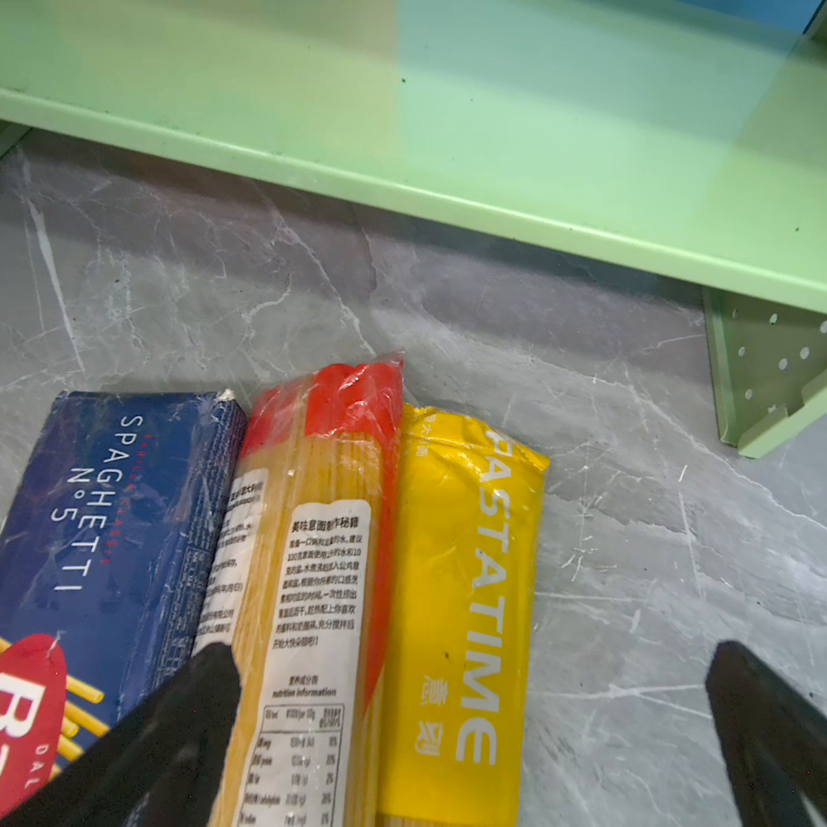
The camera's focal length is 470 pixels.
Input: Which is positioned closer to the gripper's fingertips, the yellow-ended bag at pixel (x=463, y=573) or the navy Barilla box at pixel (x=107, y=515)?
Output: yellow-ended bag
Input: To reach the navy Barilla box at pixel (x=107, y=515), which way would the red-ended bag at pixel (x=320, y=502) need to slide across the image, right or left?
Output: left
